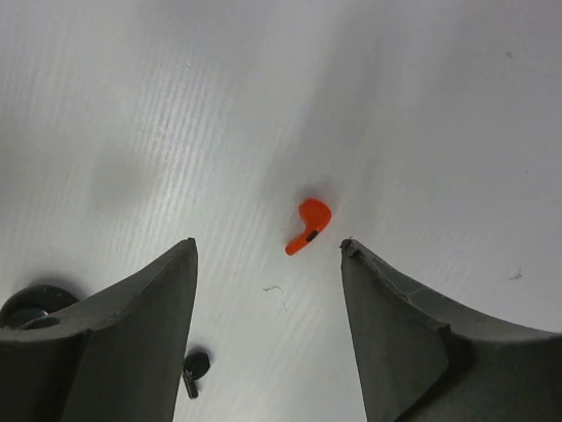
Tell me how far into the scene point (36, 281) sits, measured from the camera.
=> 0.225 m
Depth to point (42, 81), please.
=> 0.189 m
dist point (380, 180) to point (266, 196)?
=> 0.057 m
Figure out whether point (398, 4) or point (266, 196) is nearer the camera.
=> point (398, 4)
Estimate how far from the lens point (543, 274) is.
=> 0.204 m
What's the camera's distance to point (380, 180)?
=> 0.194 m
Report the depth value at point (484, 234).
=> 0.200 m
